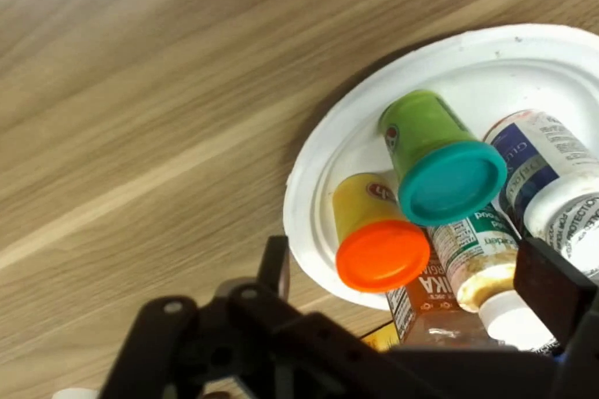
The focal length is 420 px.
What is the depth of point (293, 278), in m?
0.314
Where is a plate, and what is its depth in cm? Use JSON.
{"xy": [506, 69], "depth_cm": 21.2}
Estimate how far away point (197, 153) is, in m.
0.235
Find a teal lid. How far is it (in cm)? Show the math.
Location: (452, 183)
Edges: (401, 209), (500, 156)
Size in the image = √((500 − 401)² + (209 − 156)²) = 112 px
True size ≈ 4.9 cm
Distance from the camera = focal length × true size / size in the image = 420 × 4.9 / 112 = 18.4 cm
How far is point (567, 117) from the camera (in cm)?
24.2
